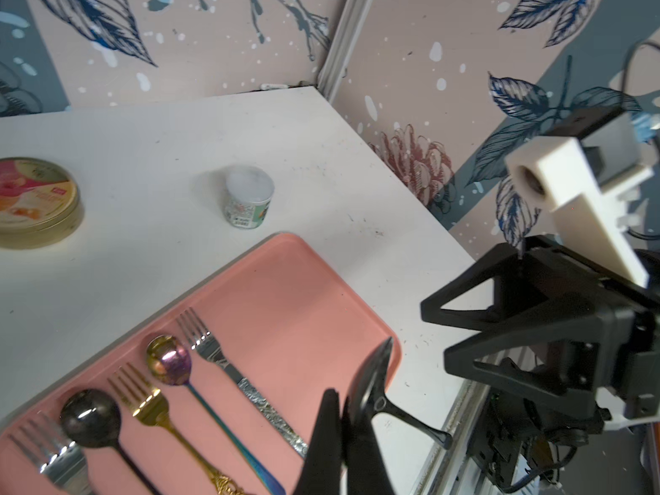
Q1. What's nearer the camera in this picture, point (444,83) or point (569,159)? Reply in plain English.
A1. Of point (569,159) and point (444,83), the one nearer the lens is point (569,159).

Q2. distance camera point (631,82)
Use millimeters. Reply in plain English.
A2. The distance between the lens and point (631,82) is 419 mm.

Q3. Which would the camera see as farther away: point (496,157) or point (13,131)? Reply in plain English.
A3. Given point (496,157) and point (13,131), the farther one from the lens is point (496,157).

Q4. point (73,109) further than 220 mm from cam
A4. yes

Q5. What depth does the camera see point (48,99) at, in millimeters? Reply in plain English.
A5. In this image, the depth of point (48,99) is roughly 447 mm.

